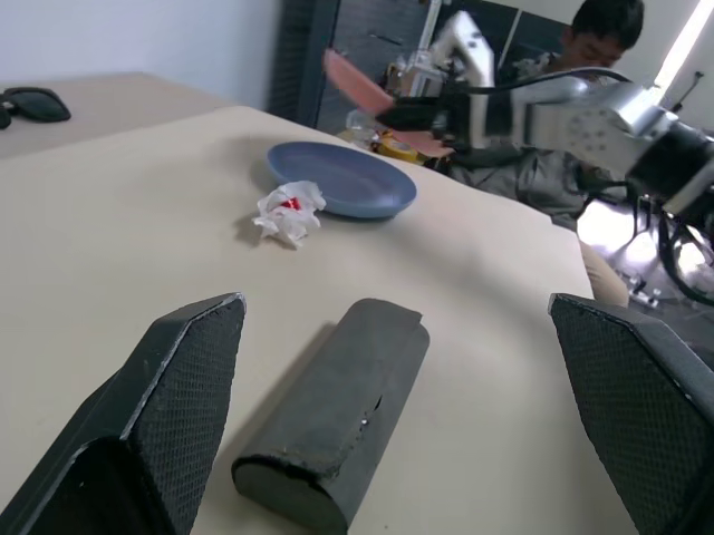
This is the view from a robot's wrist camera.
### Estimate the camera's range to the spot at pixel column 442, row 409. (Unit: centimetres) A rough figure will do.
Approximately 29 cm

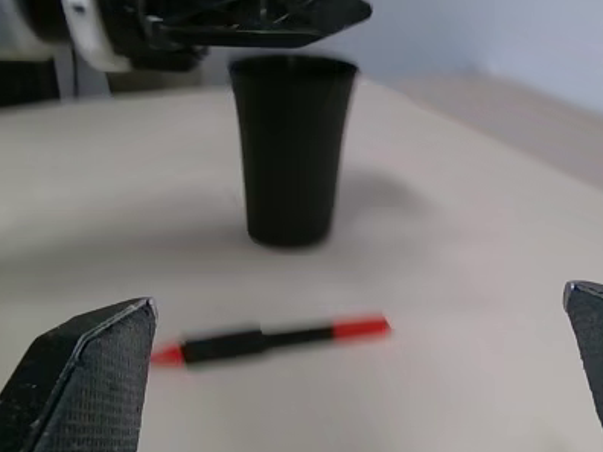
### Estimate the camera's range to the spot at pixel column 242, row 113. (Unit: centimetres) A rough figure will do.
Approximately 38 cm

